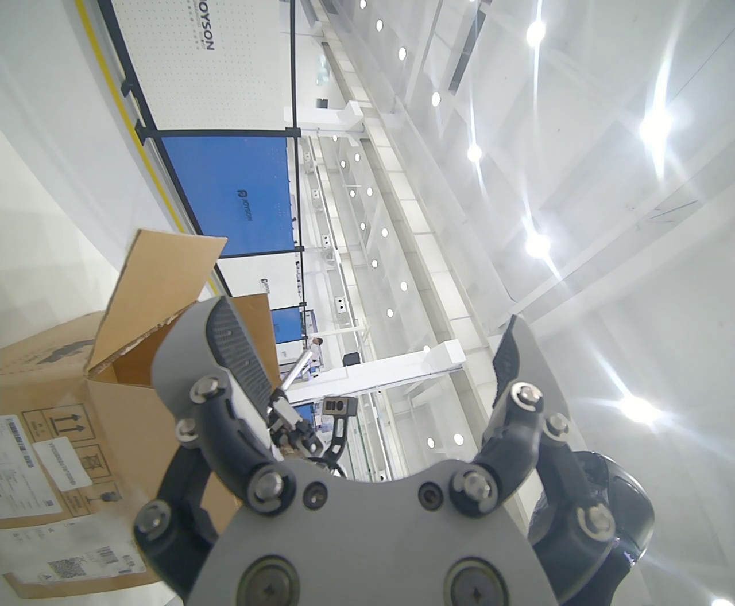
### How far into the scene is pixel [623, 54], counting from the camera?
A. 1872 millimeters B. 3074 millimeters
B. 3074 millimeters

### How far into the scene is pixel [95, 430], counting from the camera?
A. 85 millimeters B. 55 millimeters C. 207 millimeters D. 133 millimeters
C. 207 millimeters

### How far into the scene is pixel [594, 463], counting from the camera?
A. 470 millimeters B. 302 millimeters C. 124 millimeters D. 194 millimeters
A. 470 millimeters

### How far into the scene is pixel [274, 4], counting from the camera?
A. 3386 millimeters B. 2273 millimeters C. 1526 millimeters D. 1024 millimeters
C. 1526 millimeters

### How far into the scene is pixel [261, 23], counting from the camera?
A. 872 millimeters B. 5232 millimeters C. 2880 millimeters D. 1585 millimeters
D. 1585 millimeters

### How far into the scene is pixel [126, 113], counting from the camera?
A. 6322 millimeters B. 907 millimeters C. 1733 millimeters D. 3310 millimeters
C. 1733 millimeters

